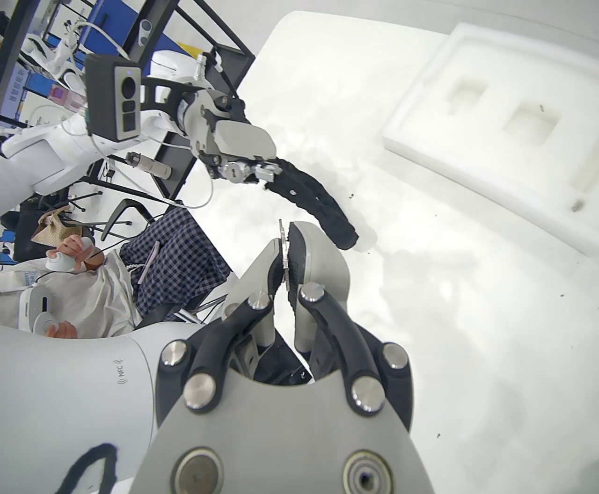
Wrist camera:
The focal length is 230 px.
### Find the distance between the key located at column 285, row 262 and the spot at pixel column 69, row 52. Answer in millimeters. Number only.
3058

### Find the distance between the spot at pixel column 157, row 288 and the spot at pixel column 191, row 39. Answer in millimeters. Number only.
2453

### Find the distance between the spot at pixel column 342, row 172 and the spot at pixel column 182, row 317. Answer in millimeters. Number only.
754

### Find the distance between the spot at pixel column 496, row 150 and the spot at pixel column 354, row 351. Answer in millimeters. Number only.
358

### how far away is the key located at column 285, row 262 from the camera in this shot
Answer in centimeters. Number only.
11.1

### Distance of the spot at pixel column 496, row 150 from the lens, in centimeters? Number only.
27.1

